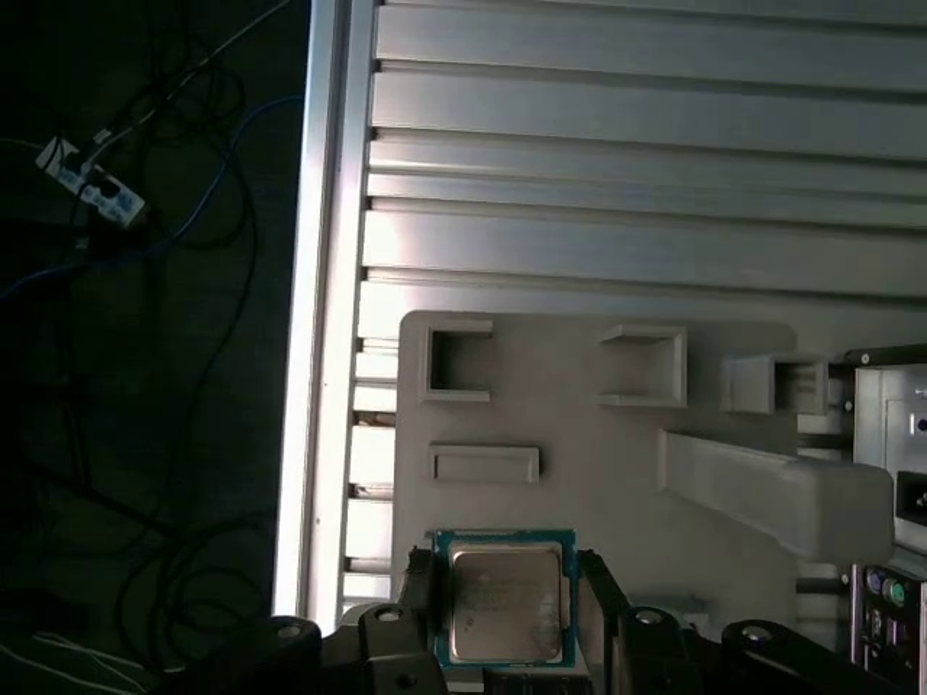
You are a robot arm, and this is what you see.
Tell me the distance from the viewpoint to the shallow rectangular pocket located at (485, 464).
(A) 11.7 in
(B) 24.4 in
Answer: A
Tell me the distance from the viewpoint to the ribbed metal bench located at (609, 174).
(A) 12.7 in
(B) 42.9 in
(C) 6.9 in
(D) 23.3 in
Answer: A
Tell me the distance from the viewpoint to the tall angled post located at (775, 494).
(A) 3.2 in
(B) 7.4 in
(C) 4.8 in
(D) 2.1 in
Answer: B
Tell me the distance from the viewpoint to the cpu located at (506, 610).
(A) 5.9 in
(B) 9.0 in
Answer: A
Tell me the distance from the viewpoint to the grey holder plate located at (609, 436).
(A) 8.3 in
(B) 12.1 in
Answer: B
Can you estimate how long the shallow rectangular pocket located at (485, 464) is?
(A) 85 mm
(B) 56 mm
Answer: B
